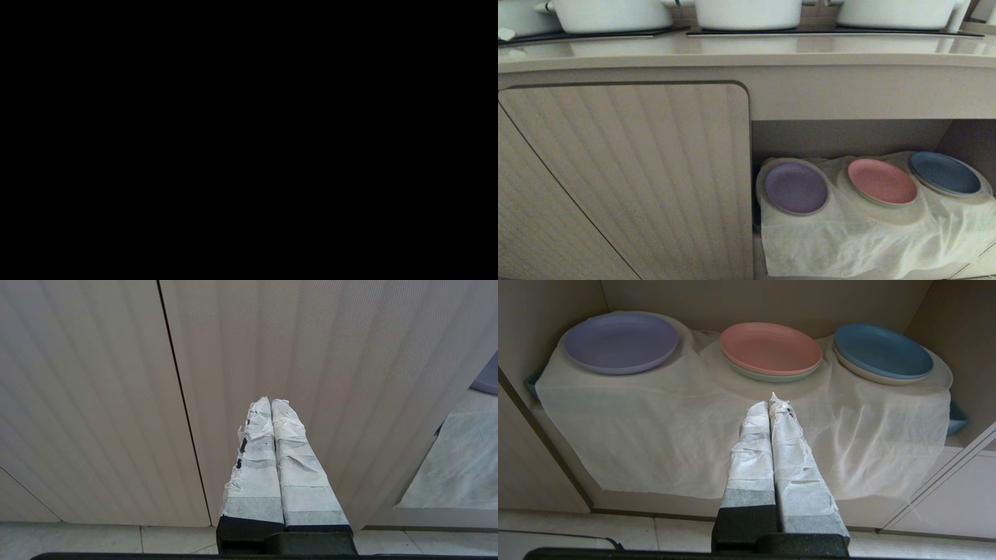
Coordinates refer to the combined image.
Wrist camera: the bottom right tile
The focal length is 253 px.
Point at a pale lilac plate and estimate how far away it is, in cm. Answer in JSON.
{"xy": [620, 342], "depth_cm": 48.6}
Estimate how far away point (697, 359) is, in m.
0.460
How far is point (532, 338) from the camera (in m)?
0.420
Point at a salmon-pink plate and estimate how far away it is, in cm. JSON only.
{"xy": [770, 348], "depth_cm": 51.6}
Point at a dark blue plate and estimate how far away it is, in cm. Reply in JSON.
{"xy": [882, 350], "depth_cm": 53.3}
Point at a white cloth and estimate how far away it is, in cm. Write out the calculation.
Pixel: (692, 435)
Edges: (537, 393), (945, 429)
Apparent size = sqrt((945 - 537)^2 + (429 - 393)^2) = 410 px
Real size ≈ 70.9 cm
Depth = focal length * real size / apparent size = 253 * 70.9 / 410 = 43.8 cm
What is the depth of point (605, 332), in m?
0.499
